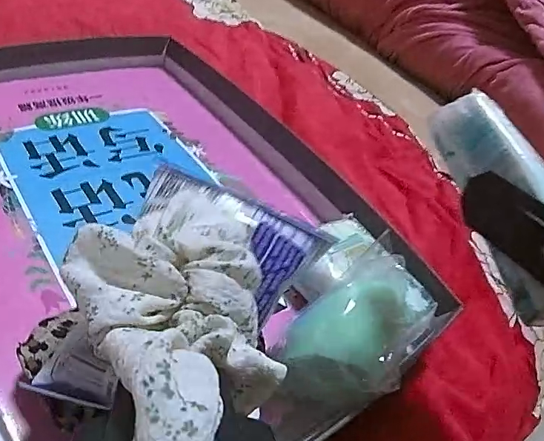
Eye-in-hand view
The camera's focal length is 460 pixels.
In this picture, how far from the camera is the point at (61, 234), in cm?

Approximately 19.9 cm

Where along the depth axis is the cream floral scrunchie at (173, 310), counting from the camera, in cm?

Approximately 10.8 cm

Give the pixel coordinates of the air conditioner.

Air conditioner not found

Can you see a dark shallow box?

Yes

